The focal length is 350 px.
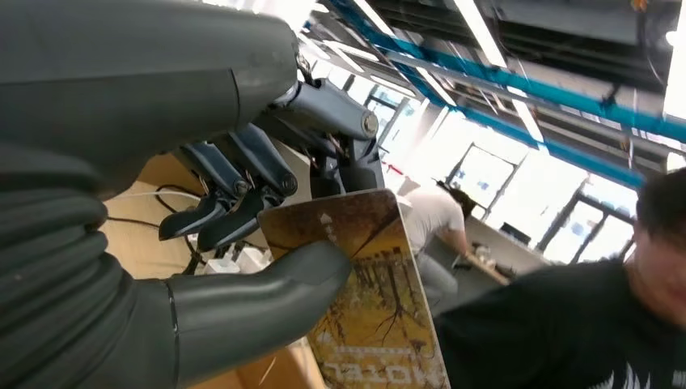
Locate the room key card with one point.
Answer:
(374, 304)

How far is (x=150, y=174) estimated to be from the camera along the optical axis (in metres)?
0.705
